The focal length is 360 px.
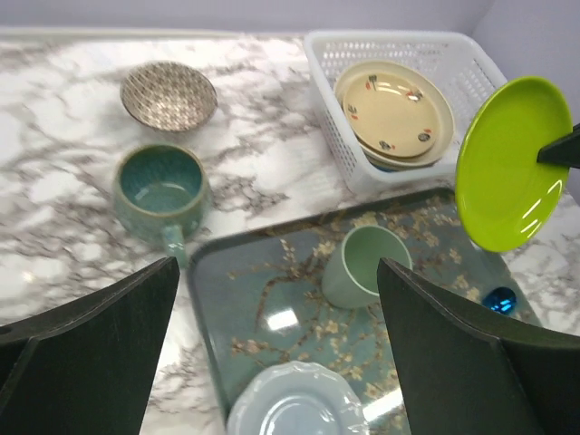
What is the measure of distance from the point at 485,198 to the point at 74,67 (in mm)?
561

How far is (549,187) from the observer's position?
1.119 ft

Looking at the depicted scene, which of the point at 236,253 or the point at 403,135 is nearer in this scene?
the point at 236,253

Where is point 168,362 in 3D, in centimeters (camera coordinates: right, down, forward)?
(-13.1, 14.9, 37.2)

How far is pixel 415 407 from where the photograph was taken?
0.107 m

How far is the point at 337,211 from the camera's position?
1.611 ft

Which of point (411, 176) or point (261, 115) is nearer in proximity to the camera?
point (411, 176)

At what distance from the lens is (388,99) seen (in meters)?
0.548

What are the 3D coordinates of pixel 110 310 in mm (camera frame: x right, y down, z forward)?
(-50, 24, 96)

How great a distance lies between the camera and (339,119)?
449mm

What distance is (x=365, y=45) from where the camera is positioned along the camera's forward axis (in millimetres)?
560

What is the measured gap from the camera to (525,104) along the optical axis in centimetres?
30.8

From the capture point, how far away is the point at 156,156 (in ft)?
1.307

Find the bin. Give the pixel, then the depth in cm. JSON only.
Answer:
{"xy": [399, 37], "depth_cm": 57.3}

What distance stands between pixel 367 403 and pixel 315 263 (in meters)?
0.174

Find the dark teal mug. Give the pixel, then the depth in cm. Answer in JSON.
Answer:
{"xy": [161, 190], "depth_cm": 43.8}

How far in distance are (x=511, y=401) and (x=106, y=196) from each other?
463 mm

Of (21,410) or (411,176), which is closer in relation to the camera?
(21,410)

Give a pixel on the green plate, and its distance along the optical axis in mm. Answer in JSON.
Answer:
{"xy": [507, 163], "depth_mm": 330}

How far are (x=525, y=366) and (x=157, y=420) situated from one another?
37.9 centimetres
